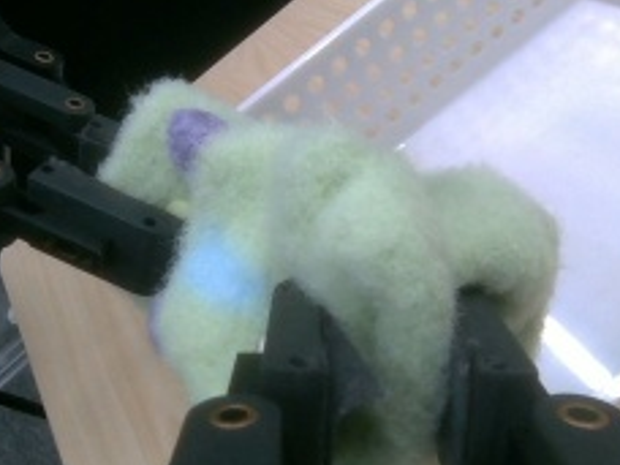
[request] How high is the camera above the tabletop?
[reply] 0.246 m
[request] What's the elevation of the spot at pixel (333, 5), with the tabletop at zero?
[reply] 0.000 m
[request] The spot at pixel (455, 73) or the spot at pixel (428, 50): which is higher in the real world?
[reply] the spot at pixel (428, 50)
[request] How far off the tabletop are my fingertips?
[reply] 0.153 m
